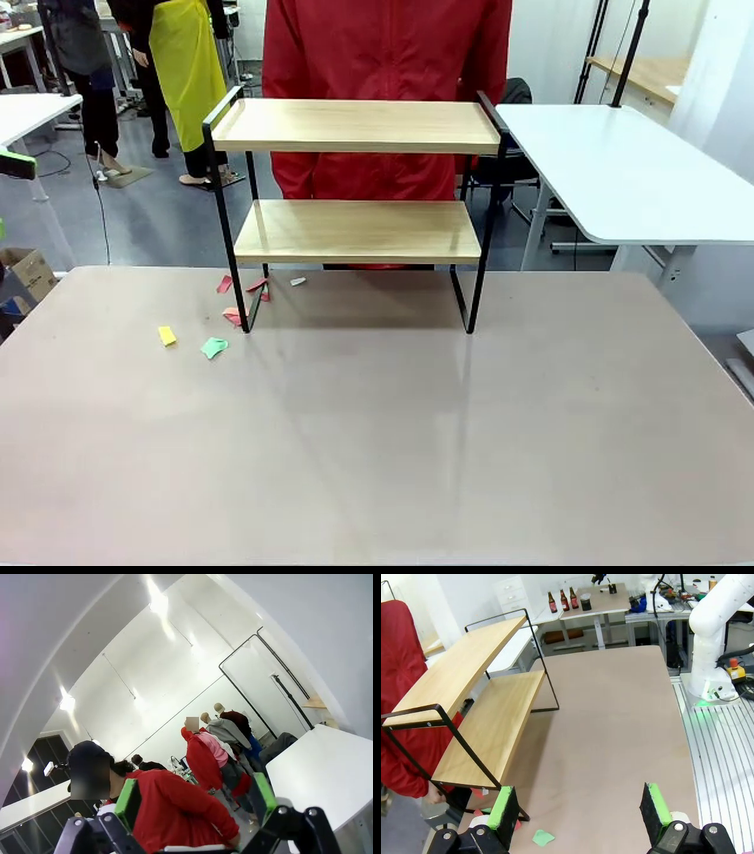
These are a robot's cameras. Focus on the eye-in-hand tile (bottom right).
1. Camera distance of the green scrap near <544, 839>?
Around 46.3 centimetres.
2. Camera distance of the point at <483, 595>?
Around 200.8 centimetres.
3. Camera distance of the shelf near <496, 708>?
Around 60.4 centimetres.
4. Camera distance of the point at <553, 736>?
Around 70.6 centimetres.
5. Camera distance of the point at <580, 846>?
Around 43.7 centimetres.
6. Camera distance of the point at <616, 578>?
Around 294.2 centimetres.
